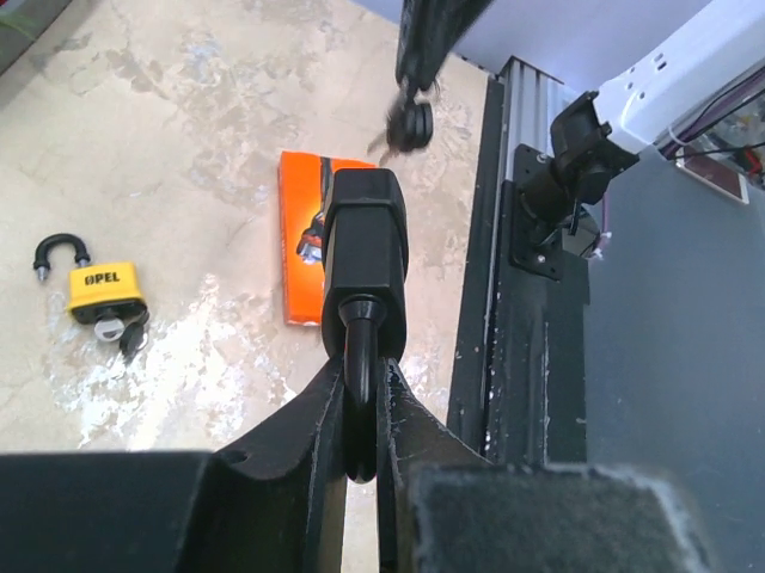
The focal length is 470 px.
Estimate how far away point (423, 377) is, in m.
0.431
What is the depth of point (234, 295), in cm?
39.7
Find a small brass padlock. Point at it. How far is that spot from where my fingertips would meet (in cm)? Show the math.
Where the fingertips would meet: at (364, 367), depth ≈ 14.8 cm
Small brass padlock: at (108, 301), depth ≈ 32.9 cm
Forward = object depth - fingertip depth = 32.9 - 14.8 = 18.1 cm
Right of the fingertips ≈ -19.3 cm
Down from the fingertips ≈ -1.6 cm
Total distance = √(forward² + right² + down²) = √(18.1² + (-19.3)² + (-1.6)²) = 26.5 cm
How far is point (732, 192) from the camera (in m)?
0.787
